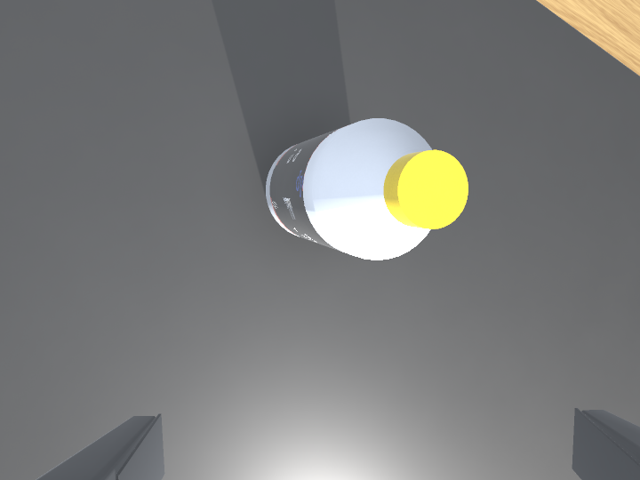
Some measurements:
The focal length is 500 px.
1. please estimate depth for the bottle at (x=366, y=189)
20.9 centimetres
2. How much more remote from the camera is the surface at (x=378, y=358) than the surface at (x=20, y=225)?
7.6 centimetres
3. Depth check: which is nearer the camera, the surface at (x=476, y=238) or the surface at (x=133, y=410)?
the surface at (x=133, y=410)
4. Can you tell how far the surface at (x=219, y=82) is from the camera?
32.5 centimetres
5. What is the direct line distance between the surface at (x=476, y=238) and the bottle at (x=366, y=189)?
21.0 centimetres
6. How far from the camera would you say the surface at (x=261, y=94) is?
33.4 centimetres
